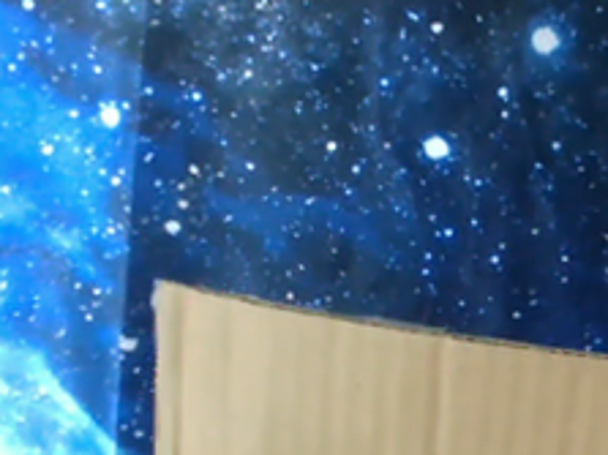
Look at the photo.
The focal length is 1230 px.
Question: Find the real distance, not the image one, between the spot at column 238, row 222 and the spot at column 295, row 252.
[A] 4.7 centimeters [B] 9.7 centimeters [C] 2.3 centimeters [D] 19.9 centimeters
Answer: C

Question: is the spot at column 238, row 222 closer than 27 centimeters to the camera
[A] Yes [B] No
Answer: B

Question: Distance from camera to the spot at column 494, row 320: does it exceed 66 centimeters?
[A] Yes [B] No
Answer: B

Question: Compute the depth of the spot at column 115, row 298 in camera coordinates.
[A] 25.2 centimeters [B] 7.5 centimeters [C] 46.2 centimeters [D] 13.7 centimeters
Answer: C

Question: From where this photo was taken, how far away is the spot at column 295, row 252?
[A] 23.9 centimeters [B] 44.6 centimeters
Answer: B

